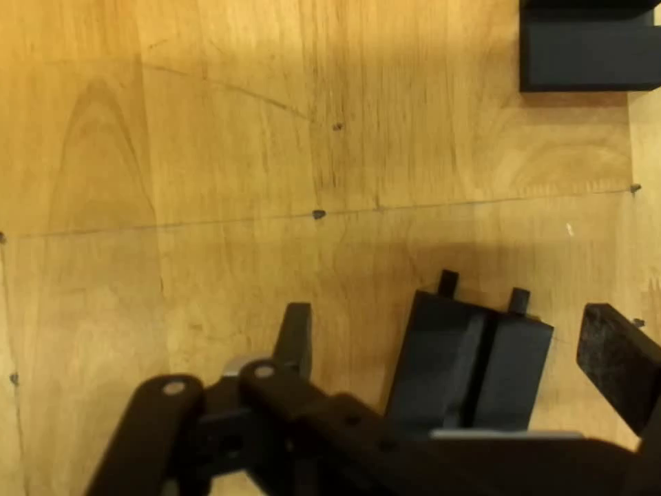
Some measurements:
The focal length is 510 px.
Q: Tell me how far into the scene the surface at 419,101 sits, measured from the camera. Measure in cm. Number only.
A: 23.6
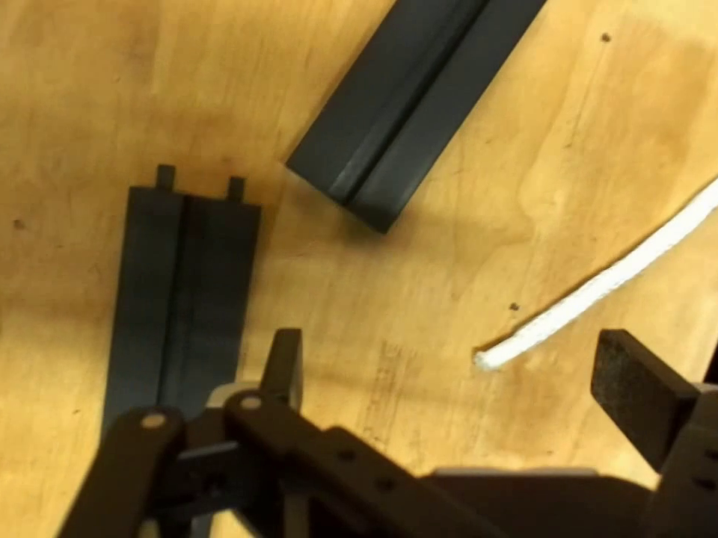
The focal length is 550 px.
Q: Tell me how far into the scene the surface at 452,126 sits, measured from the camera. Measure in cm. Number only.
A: 28.8
